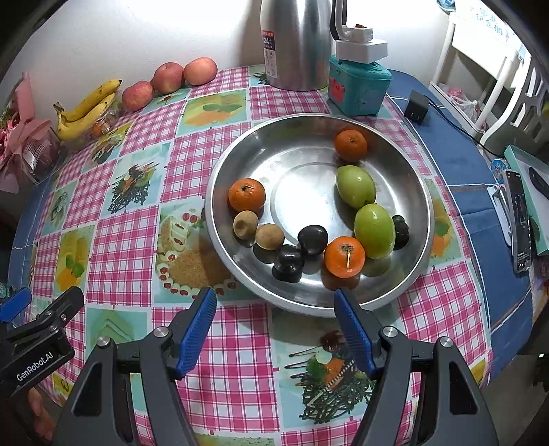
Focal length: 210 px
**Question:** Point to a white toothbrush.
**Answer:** no white toothbrush in view

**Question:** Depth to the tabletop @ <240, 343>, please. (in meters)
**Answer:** 0.167

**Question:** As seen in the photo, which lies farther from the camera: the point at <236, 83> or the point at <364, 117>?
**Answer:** point at <236, 83>

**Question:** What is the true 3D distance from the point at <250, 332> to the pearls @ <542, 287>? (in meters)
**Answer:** not visible

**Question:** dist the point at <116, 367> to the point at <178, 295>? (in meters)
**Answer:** 0.144

